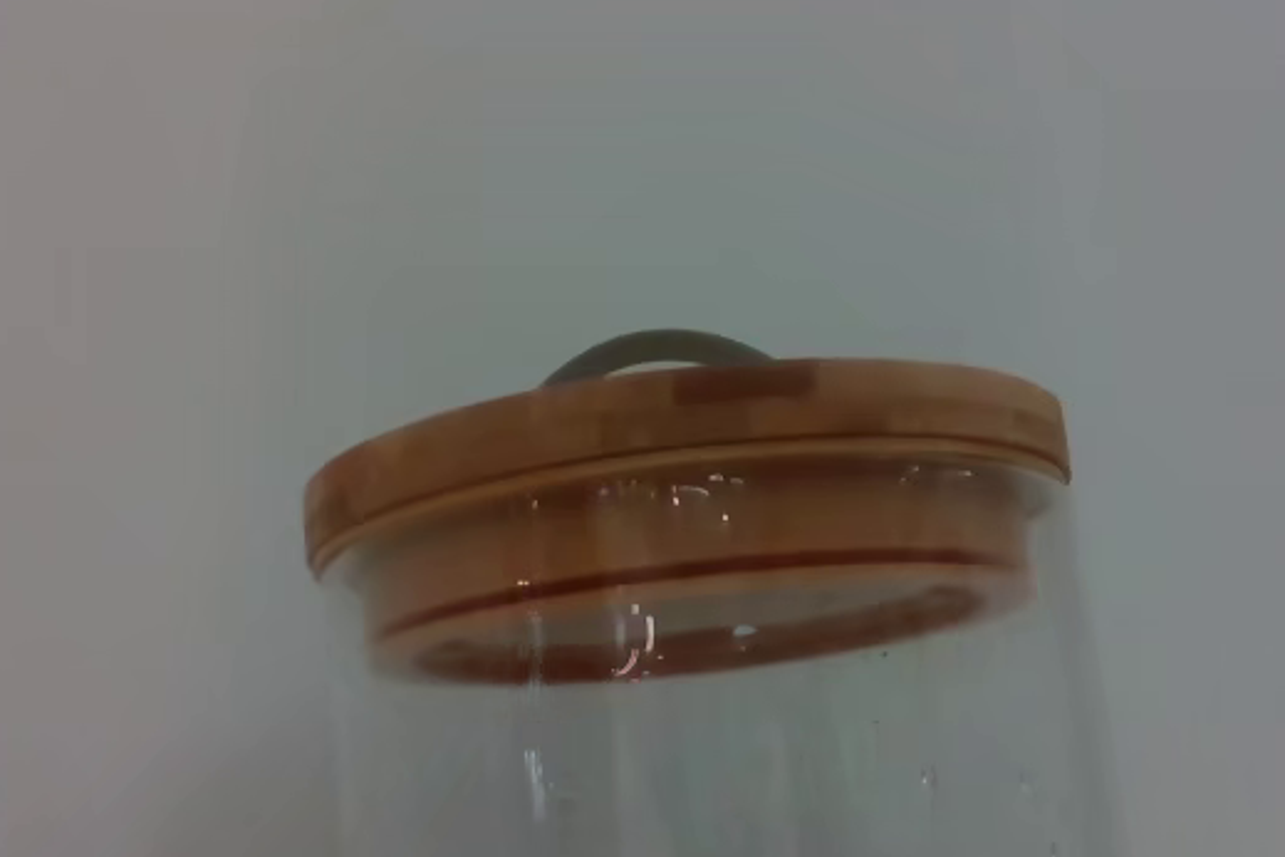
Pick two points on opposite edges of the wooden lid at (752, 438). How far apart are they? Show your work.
True size: about 13.5 cm
Edge pixels: (307, 494), (1056, 400)
Size in pixels = sqrt((1056 - 307)^2 + (494 - 400)^2) = 755 px
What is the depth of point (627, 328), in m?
0.436
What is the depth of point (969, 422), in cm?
24.7
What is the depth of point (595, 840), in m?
0.269
